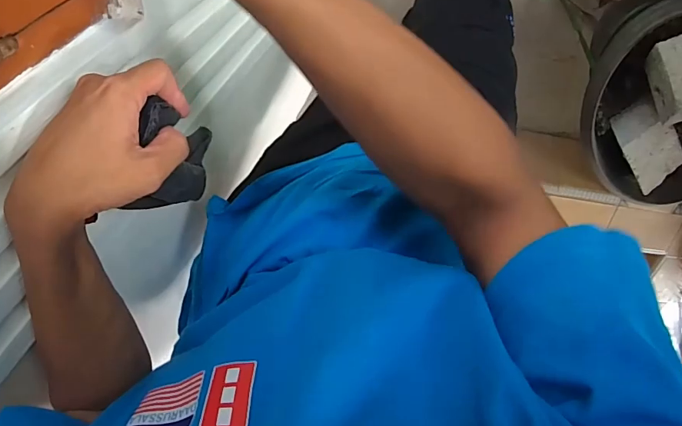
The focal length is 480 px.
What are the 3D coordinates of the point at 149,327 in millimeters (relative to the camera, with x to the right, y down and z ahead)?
(-207, 137, 496)

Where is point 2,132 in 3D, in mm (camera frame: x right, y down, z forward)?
(-199, -41, 227)

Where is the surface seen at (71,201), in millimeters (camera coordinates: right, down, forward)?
(-146, -2, 230)

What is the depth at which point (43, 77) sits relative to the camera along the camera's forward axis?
0.871 feet

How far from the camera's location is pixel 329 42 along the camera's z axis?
252 mm

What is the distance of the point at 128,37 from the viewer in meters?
0.327

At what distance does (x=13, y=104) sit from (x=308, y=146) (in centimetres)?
39.2

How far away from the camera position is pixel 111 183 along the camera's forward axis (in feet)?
0.795

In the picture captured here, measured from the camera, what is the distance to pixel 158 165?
0.852ft

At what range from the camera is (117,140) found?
0.241 meters

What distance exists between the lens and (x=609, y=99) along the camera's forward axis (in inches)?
25.61

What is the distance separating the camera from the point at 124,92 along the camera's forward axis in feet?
0.800

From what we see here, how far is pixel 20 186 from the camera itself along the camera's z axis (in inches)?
9.01
